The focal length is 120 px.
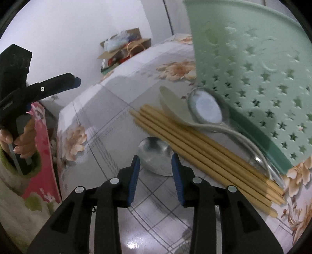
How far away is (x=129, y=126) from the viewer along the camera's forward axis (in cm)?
17.8

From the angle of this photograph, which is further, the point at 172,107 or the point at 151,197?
the point at 172,107

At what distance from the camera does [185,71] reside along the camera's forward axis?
0.222 metres

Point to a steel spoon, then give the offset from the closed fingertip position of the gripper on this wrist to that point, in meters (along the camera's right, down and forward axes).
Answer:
[156,154], offset (0.001, -0.008, 0.000)

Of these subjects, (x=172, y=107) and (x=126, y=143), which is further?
(x=126, y=143)

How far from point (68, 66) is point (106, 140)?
144.6 cm

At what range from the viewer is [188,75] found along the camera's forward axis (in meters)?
0.215

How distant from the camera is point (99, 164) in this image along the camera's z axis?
0.154 meters

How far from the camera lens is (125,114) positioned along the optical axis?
0.195 meters

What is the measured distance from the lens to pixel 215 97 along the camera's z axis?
0.421 feet

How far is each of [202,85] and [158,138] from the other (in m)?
0.095

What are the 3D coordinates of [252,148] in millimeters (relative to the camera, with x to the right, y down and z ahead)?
(114, 23, 104)

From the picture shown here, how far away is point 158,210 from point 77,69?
1.569 m

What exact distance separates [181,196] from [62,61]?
158.3 centimetres

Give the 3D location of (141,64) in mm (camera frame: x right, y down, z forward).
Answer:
(-34, -174, 293)

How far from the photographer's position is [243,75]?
8.1 centimetres

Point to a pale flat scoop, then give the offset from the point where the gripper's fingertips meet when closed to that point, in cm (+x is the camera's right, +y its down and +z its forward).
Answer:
[171,105], offset (1.9, -6.3, 0.7)

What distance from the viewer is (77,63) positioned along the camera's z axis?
1054 mm

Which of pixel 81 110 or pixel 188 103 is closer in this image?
pixel 188 103
